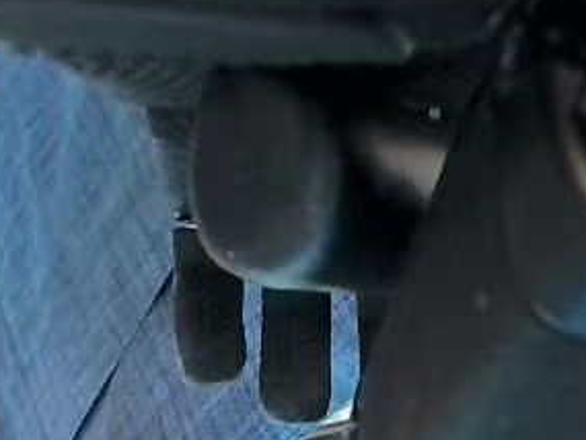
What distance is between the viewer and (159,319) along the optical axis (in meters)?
0.341

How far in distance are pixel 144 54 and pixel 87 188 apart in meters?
0.363

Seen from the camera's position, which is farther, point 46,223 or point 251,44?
point 46,223

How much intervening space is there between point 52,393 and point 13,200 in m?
0.148

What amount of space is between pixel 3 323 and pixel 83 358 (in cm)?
12.8

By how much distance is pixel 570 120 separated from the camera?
0.046m

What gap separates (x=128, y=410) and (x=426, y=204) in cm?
33.1

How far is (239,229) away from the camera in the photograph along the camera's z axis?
0.066 meters

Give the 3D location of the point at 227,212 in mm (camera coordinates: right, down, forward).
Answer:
(-7, -1, 66)

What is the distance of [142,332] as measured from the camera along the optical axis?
1.159ft

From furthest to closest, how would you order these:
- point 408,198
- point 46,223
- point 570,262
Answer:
point 46,223
point 408,198
point 570,262

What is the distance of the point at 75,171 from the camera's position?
1.381 feet

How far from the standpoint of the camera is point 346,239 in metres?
0.063

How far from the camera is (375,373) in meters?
0.064

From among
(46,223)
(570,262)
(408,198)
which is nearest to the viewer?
(570,262)

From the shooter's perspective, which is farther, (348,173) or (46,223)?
(46,223)

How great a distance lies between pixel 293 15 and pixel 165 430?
308 mm

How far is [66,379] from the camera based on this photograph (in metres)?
0.418

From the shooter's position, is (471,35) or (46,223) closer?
(471,35)

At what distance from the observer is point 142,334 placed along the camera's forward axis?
35.3cm

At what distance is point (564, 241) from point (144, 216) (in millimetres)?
326

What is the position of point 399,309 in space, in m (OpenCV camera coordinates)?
(0.011, 0.009, 0.061)

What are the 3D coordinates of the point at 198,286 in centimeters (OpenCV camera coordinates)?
(-2.1, 1.5, 14.0)
